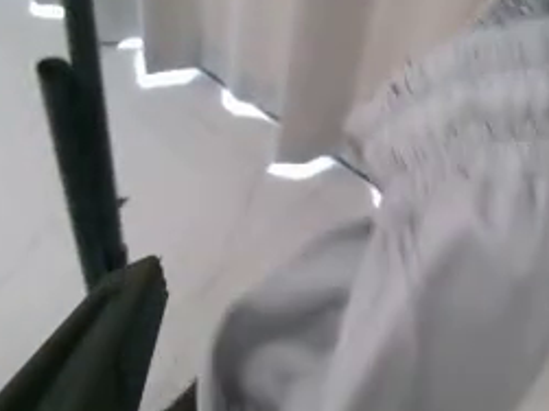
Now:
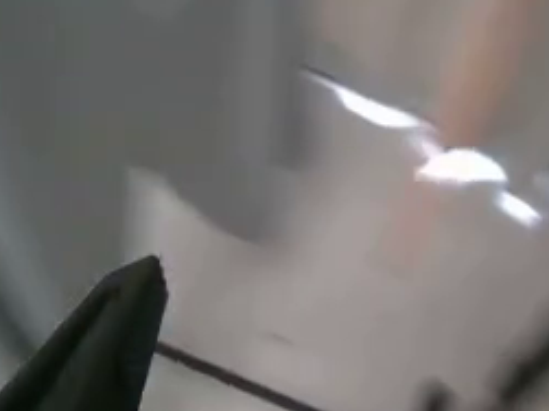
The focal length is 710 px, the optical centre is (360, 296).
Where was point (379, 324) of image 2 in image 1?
out of view
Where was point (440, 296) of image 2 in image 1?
out of view
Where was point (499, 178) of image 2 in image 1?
out of view
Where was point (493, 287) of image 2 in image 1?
out of view
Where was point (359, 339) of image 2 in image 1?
out of view
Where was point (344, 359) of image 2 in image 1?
out of view
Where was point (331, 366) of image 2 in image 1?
out of view
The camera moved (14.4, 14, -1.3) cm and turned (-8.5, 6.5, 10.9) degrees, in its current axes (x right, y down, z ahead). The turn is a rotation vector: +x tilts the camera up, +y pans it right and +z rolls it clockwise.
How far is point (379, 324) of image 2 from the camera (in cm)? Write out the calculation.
Match in image 1: out of view, so can't triangulate
Depth ~ 124.0 cm
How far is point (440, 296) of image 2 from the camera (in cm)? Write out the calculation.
Match in image 1: out of view, so can't triangulate
Depth ~ 129.3 cm
